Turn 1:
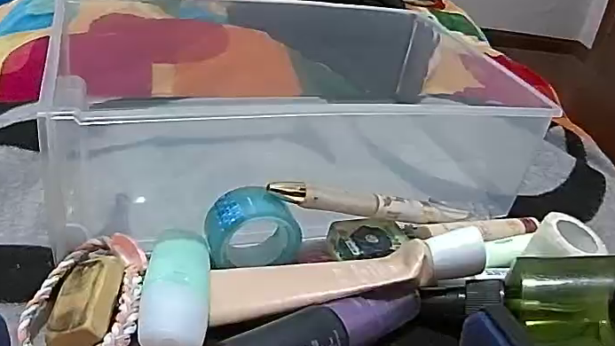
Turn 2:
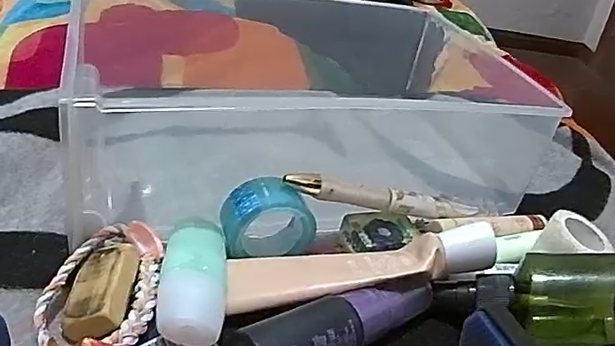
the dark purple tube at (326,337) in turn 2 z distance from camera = 18 cm
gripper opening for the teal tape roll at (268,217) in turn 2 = 4 cm
